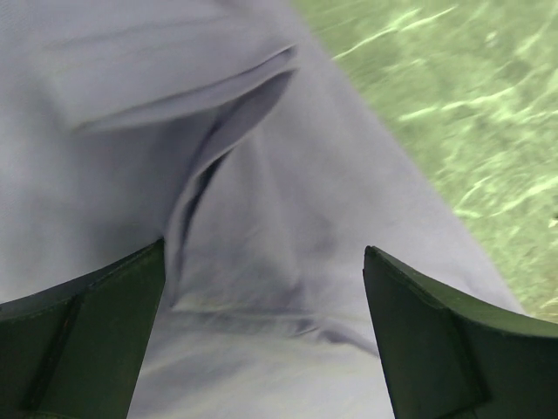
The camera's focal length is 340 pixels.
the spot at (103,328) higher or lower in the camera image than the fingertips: lower
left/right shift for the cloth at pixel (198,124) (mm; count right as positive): -27
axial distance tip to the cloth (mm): 33
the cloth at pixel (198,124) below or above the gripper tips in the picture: above
